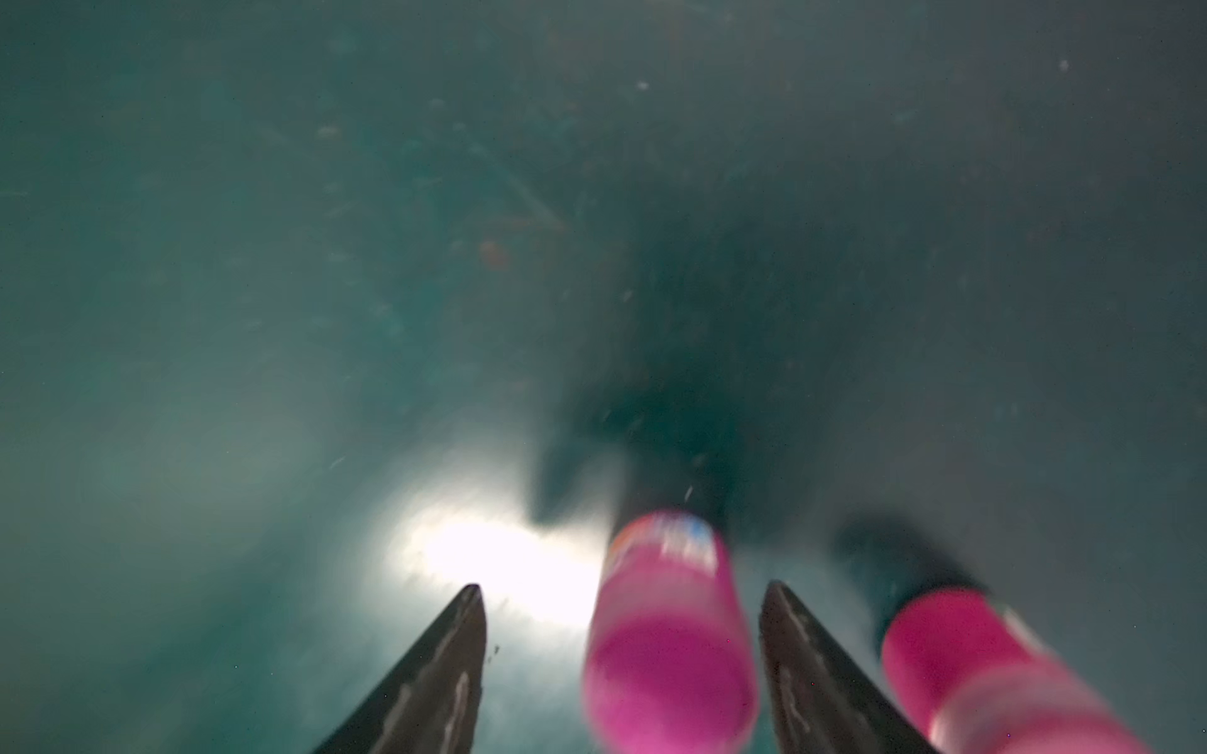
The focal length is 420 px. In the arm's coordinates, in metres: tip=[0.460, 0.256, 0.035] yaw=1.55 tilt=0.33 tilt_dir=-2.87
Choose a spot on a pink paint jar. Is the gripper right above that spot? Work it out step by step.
Pink paint jar: at (667, 626)
Where the gripper would land: (617, 609)
Error right in the image ≈ 0.010 m
Error up in the image ≈ 0.010 m, after correcting for the viewing angle (in raw pixels, the point is below the landing spot)
Image right, in the arm's axes = (cos(yaw), sin(yaw)) = (cos(1.55), sin(1.55)) = (0.021, 1.000)
Image up, in the arm's axes = (-sin(yaw), cos(yaw)) = (-1.000, 0.021)
Move = error right × image right + error up × image up = 0.010 × (0.021, 1.000) + 0.010 × (-1.000, 0.021) = (-0.010, 0.010) m
Target = tip + move = (0.460, 0.256) + (-0.010, 0.010) = (0.450, 0.266) m
Distance to move = √((-0.010)² + 0.010²) = 0.014 m
Lined up (within 0.02 m)? 0.014 < 0.02, so yes
